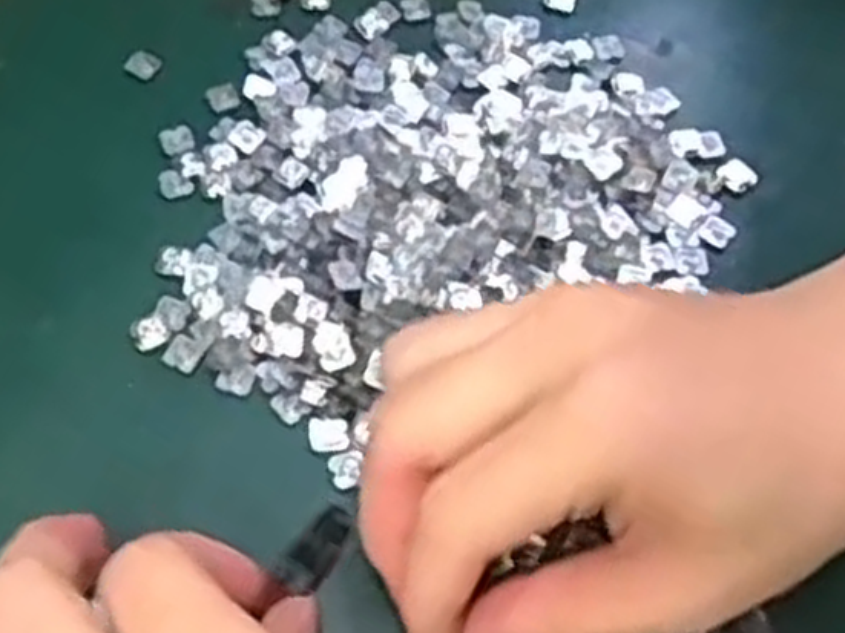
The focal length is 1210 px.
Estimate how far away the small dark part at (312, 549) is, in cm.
32.8
